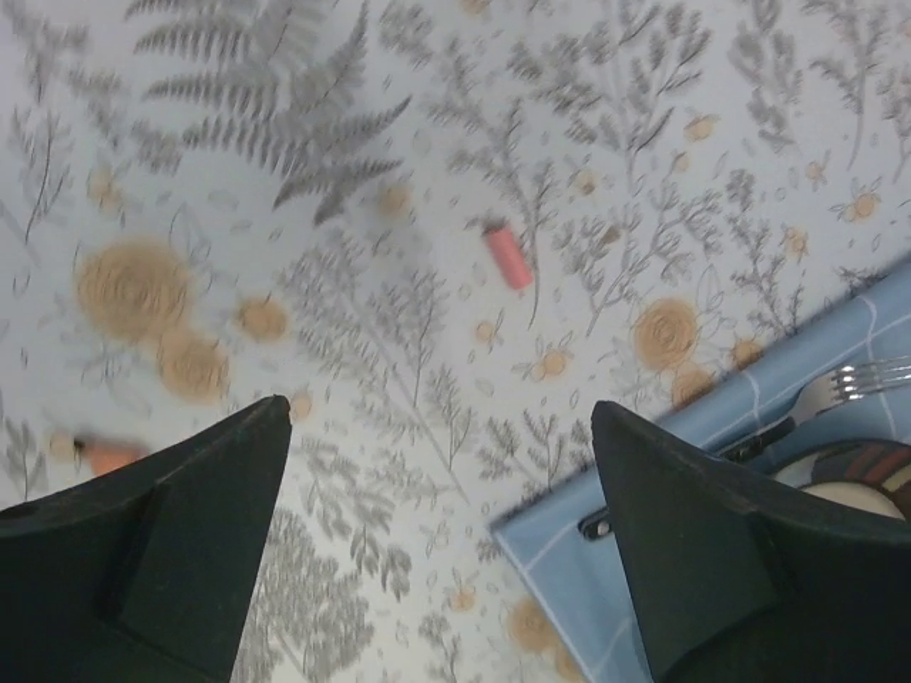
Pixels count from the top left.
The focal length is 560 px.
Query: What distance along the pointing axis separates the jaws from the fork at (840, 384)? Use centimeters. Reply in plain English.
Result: In the pointing direction, the distance still to close between the jaws and the fork at (840, 384) is 11.0cm.
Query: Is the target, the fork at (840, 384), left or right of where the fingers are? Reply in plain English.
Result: With the gripper as reference, the fork at (840, 384) sits to the right.
